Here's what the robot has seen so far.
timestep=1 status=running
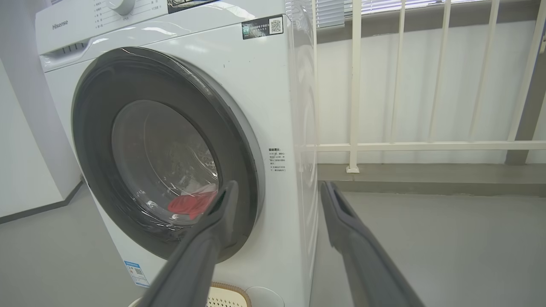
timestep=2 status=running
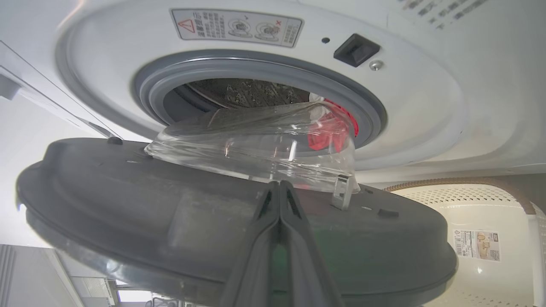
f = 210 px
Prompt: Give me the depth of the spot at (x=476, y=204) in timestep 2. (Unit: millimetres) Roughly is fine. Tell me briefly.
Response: I'd say 415 millimeters.

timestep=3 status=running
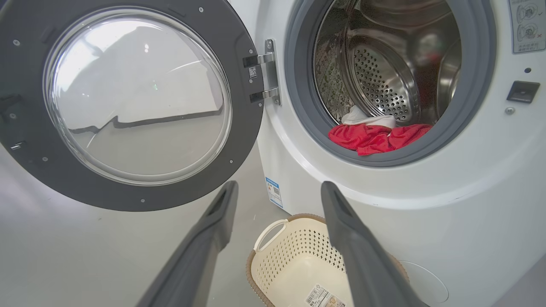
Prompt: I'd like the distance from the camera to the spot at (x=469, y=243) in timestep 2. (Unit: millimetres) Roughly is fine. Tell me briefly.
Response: About 413 millimeters.

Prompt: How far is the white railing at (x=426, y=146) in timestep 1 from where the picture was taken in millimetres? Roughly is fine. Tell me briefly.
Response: Maybe 1153 millimeters.

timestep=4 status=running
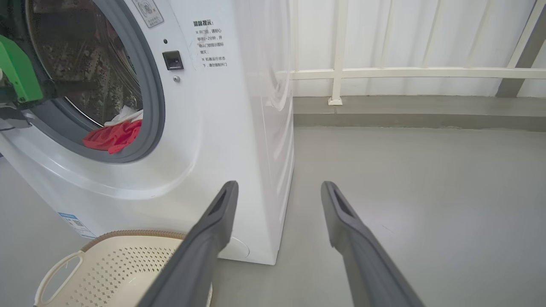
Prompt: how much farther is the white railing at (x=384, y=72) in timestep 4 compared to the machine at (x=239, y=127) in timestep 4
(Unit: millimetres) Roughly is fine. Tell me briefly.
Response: 743 millimeters, approximately.

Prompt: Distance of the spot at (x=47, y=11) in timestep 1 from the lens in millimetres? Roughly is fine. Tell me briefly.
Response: Looks like 403 millimeters.

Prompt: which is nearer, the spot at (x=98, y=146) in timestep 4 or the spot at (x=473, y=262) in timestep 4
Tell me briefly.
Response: Pretty sure it's the spot at (x=98, y=146) in timestep 4.

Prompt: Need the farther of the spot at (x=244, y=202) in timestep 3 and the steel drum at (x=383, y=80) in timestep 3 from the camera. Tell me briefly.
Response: The farther one is the spot at (x=244, y=202) in timestep 3.

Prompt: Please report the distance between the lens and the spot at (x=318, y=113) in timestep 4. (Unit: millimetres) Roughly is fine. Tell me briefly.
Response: 1086 millimeters or so.

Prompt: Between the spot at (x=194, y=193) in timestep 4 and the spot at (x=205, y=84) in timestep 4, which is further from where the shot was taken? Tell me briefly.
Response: I'd go with the spot at (x=194, y=193) in timestep 4.

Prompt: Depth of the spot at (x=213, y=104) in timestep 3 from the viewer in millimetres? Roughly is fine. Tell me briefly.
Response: 425 millimeters from the camera.

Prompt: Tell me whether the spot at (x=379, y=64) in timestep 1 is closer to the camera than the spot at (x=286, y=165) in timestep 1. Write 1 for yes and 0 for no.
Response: 0

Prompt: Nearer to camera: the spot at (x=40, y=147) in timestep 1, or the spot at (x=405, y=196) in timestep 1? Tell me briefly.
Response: The spot at (x=405, y=196) in timestep 1 is closest.

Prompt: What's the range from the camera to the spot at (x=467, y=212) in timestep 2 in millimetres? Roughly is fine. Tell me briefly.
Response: It's 415 millimeters away.

